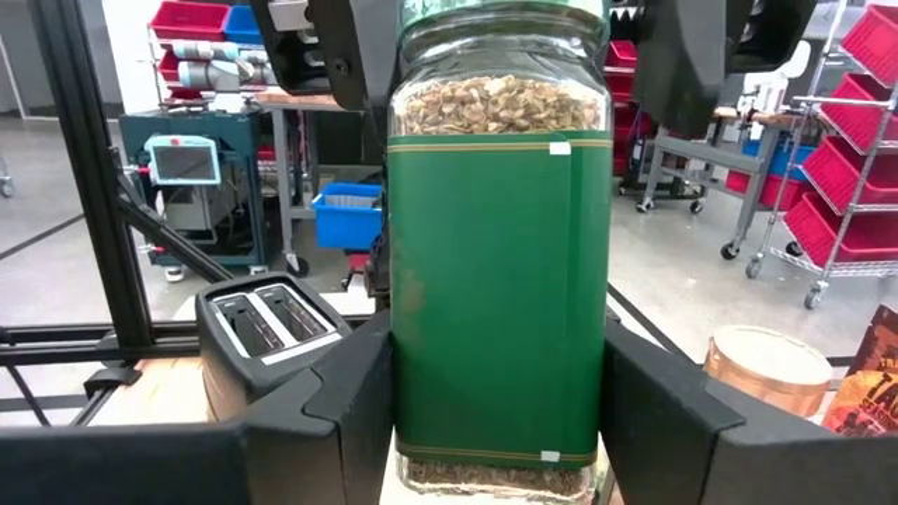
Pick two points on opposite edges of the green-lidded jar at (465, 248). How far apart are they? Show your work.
Real span ≈ 4.2 cm
Opposite edges: (386, 246), (607, 252)
Span in pixels = √((607 − 386)² + (252 − 246)²) = 221 px
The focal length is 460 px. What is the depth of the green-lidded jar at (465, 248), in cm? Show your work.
Distance from the camera = focal length × real span ÷ span in pixels = 460 × 4.2 ÷ 221 = 8.7 cm
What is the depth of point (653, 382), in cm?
7.3
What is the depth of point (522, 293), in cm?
8.3
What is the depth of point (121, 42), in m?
3.540
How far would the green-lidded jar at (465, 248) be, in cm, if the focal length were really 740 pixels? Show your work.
Distance from the camera = focal length × real span ÷ span in pixels = 740 × 4.2 ÷ 221 = 14.1 cm
